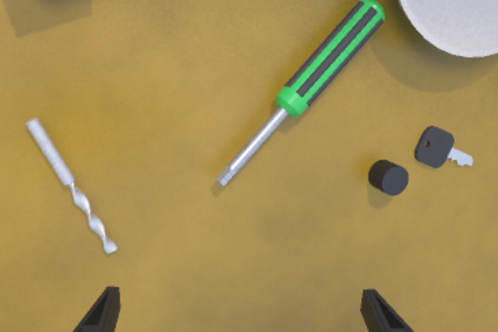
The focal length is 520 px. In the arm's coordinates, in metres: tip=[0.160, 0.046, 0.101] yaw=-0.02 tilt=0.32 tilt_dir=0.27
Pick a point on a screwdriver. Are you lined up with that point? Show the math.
Screwdriver: at (314, 75)
Going straight down, the gripper lands at: (167, 190)
Offset right in the picture: about 0.075 m
Offset up in the picture: about 0.062 m
Picture right, in the arm's axes = (cos(yaw), sin(yaw)) = (cos(-0.02), sin(-0.02)) = (1.000, -0.020)
Picture up, in the arm's axes = (-sin(yaw), cos(yaw)) = (0.020, 1.000)
Move = offset right * picture right + offset up * picture up = 0.075 * (1.000, -0.020) + 0.062 * (0.020, 1.000) = (0.076, 0.060) m
Target = tip + move = (0.160, 0.046) + (0.076, 0.060) = (0.236, 0.106) m
Distance to move = sqrt(0.076^2 + 0.060^2) = 0.097 m
Lined up (within 0.02 m)? 0.097 >= 0.02, so no
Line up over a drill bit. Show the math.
Drill bit: at (68, 179)
Going straight down, the gripper lands at: (167, 190)
Offset right in the picture: about -0.051 m
Offset up in the picture: about 0.013 m
Picture right, in the arm's axes = (cos(yaw), sin(yaw)) = (cos(-0.02), sin(-0.02)) = (1.000, -0.020)
Picture up, in the arm's axes = (-sin(yaw), cos(yaw)) = (0.020, 1.000)
Move = offset right * picture right + offset up * picture up = -0.051 * (1.000, -0.020) + 0.013 * (0.020, 1.000) = (-0.051, 0.014) m
Target = tip + move = (0.160, 0.046) + (-0.051, 0.014) = (0.109, 0.060) m
Distance to move = sqrt((-0.051)^2 + 0.014^2) = 0.053 m
Lined up before moving (within 0.02 m)? 0.053 >= 0.02, so no
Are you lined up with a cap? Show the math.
Cap: at (388, 176)
Going straight down, the gripper lands at: (167, 190)
Offset right in the picture: about 0.129 m
Offset up in the picture: about 0.001 m
Picture right, in the arm's axes = (cos(yaw), sin(yaw)) = (cos(-0.02), sin(-0.02)) = (1.000, -0.020)
Picture up, in the arm's axes = (-sin(yaw), cos(yaw)) = (0.020, 1.000)
Move = offset right * picture right + offset up * picture up = 0.129 * (1.000, -0.020) + 0.001 * (0.020, 1.000) = (0.129, -0.002) m
Target = tip + move = (0.160, 0.046) + (0.129, -0.002) = (0.289, 0.044) m
Distance to move = sqrt(0.129^2 + (-0.002)^2) = 0.129 m
Lined up (within 0.02 m)? 0.129 >= 0.02, so no
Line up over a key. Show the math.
Key: at (438, 149)
Going straight down, the gripper lands at: (167, 190)
Offset right in the picture: about 0.173 m
Offset up in the picture: about 0.010 m
Picture right, in the arm's axes = (cos(yaw), sin(yaw)) = (cos(-0.02), sin(-0.02)) = (1.000, -0.020)
Picture up, in the arm's axes = (-sin(yaw), cos(yaw)) = (0.020, 1.000)
Move = offset right * picture right + offset up * picture up = 0.173 * (1.000, -0.020) + 0.010 * (0.020, 1.000) = (0.173, 0.007) m
Target = tip + move = (0.160, 0.046) + (0.173, 0.007) = (0.333, 0.053) m
Distance to move = sqrt(0.173^2 + 0.007^2) = 0.173 m
Lined up before moving (within 0.02 m)? 0.173 >= 0.02, so no
